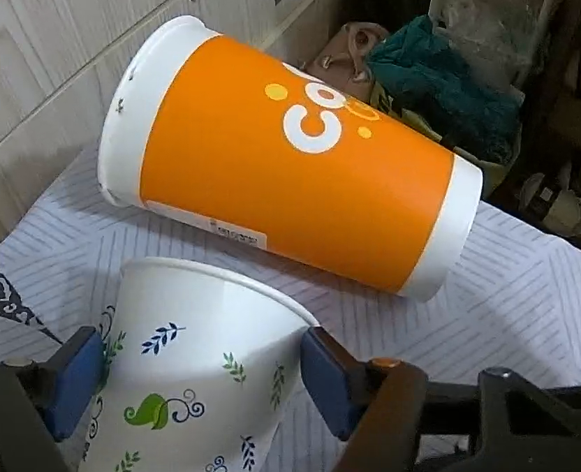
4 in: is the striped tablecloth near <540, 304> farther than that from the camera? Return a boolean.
true

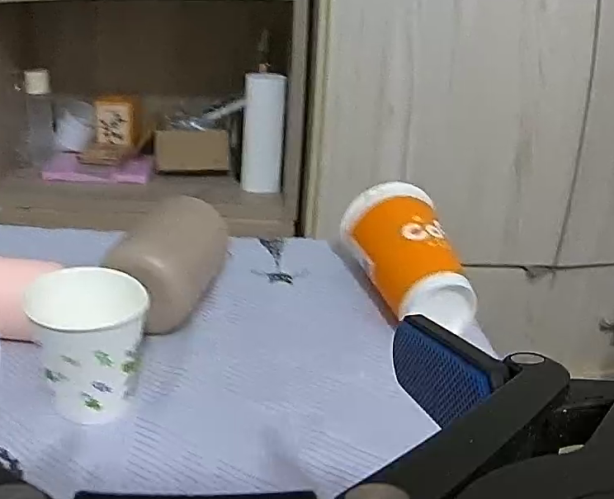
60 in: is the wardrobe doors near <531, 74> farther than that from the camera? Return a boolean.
false

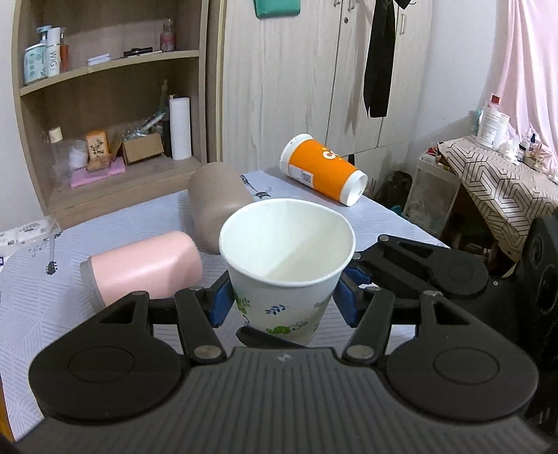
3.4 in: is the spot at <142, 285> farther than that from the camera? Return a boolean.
true

